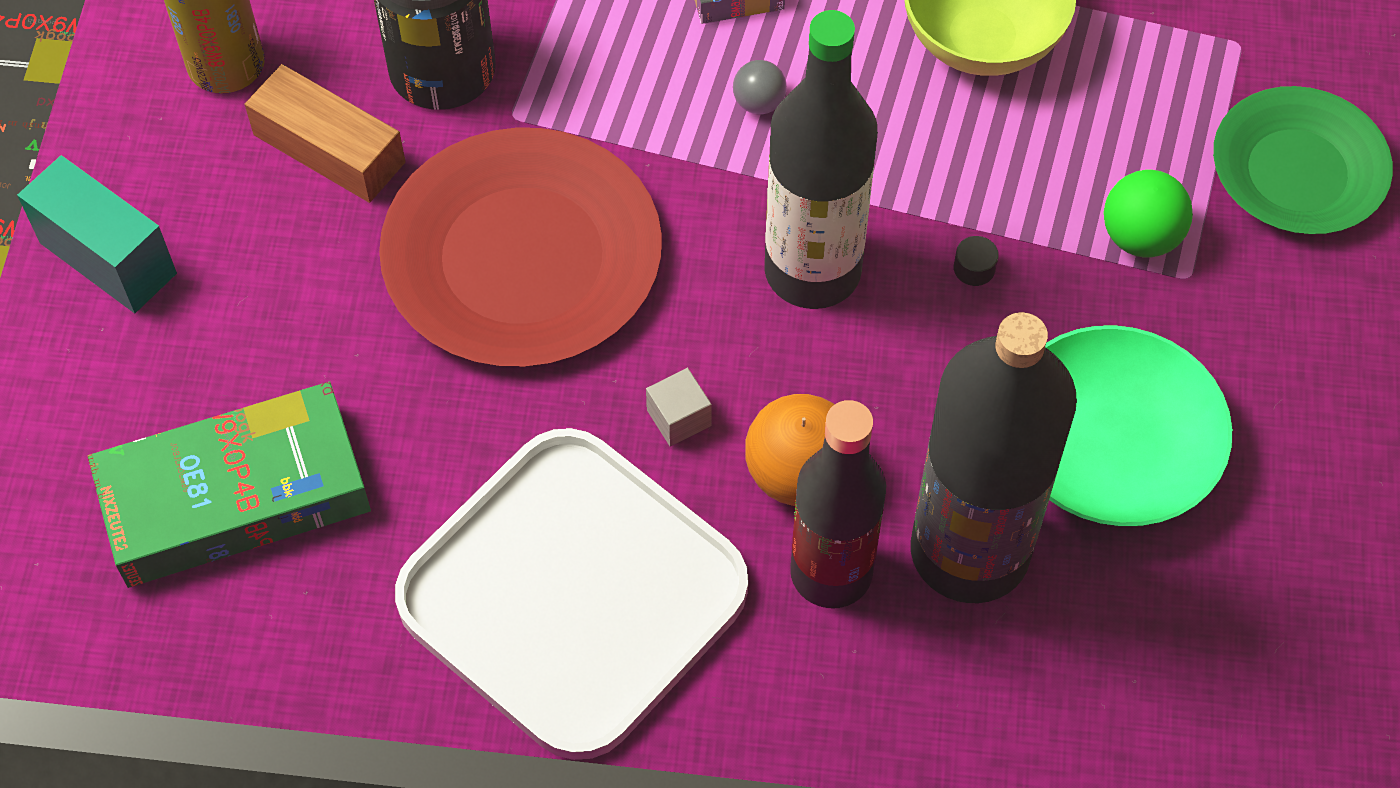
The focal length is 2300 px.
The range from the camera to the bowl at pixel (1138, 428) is 1.72 meters.
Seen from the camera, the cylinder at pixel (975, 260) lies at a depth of 1.77 meters.
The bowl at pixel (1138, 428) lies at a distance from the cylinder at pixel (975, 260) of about 0.18 meters.
